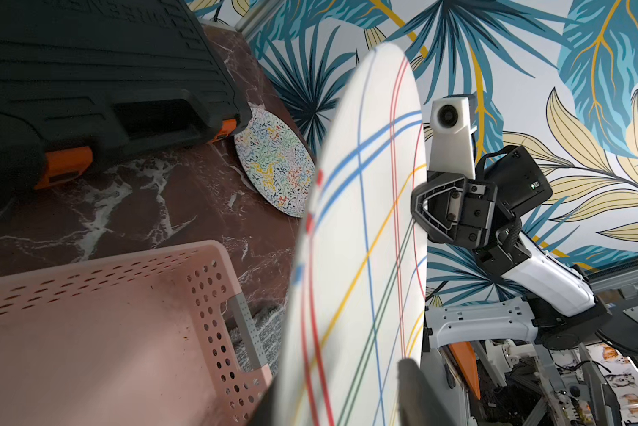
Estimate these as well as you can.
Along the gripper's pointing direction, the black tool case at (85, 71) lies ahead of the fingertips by 256 millimeters.
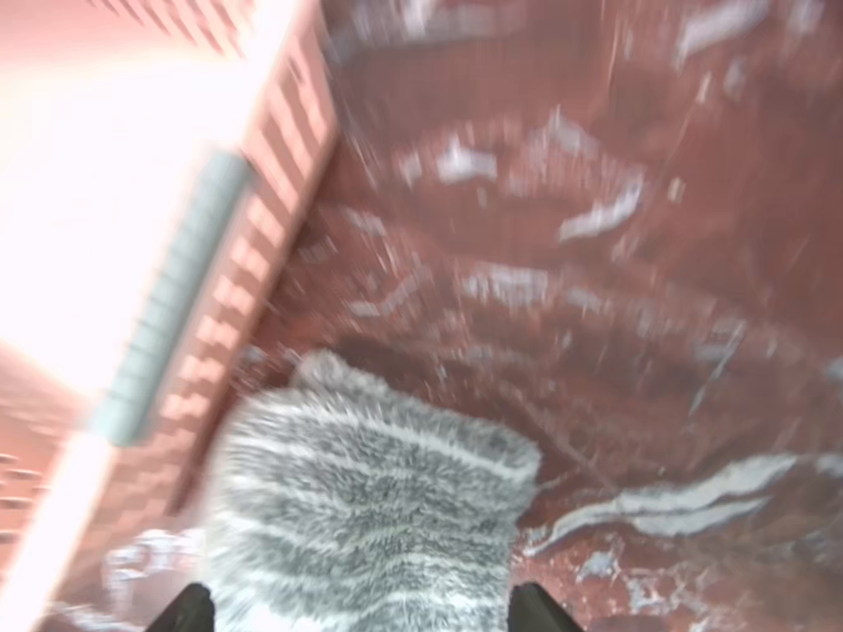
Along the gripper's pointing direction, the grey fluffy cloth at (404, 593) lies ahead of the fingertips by 39 millimeters.
